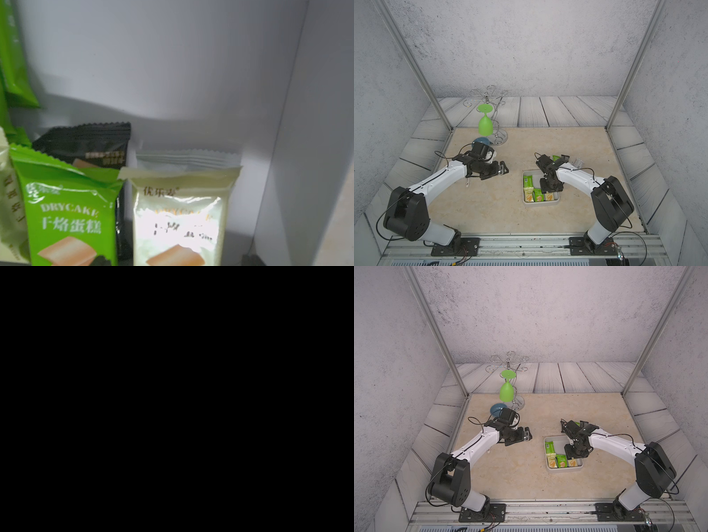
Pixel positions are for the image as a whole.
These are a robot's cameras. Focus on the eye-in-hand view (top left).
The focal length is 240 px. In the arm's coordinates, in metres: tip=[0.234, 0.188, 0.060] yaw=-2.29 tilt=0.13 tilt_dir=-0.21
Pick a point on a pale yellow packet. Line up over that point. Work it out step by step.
Pale yellow packet: pixel (177, 221)
Where the gripper would land: (181, 231)
Offset right in the picture: about -0.003 m
Offset up in the picture: about 0.004 m
Picture right, in the arm's axes = (cos(yaw), sin(yaw)) = (cos(-2.29), sin(-2.29)) = (-0.659, -0.752)
Picture up, in the arm's axes = (-sin(yaw), cos(yaw)) = (0.752, -0.659)
Move = offset right * picture right + offset up * picture up = -0.003 * (-0.659, -0.752) + 0.004 * (0.752, -0.659) = (0.005, 0.000) m
Target = tip + move = (0.234, 0.188) + (0.005, 0.000) = (0.239, 0.188) m
Length of the move = sqrt(0.005^2 + 0.000^2) = 0.005 m
Lined up before the move (within 0.02 m)? 0.005 < 0.02, so yes
